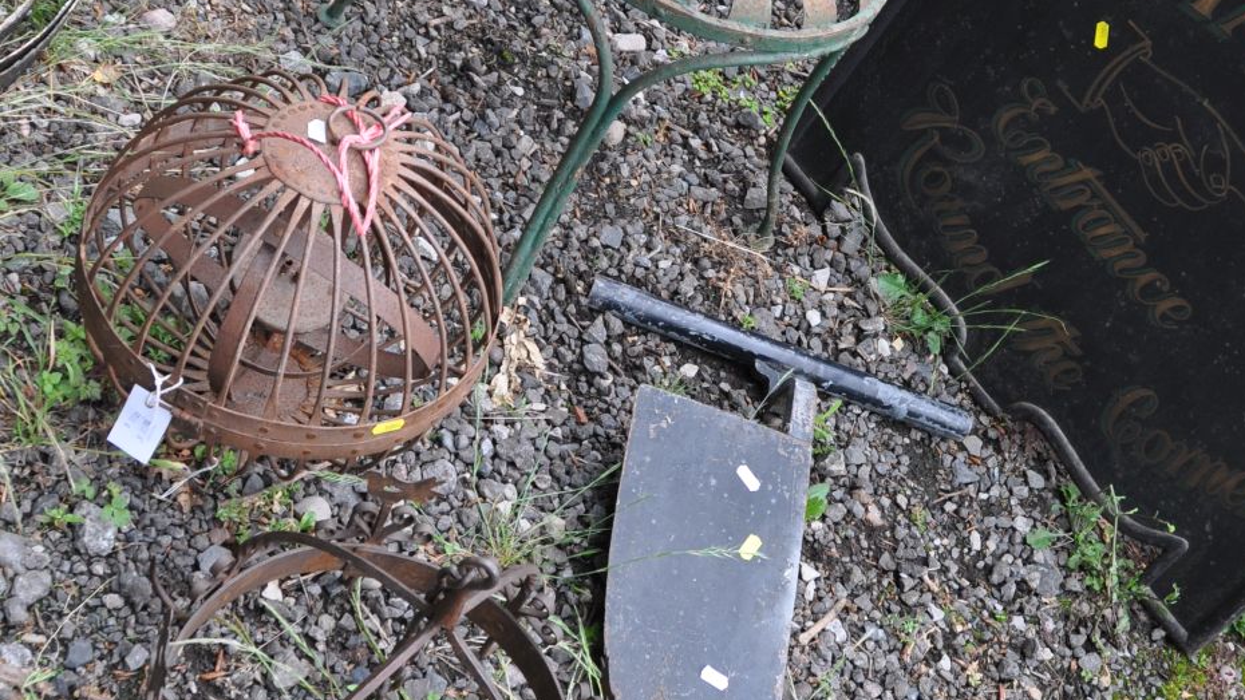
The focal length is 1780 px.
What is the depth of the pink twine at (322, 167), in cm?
208.6
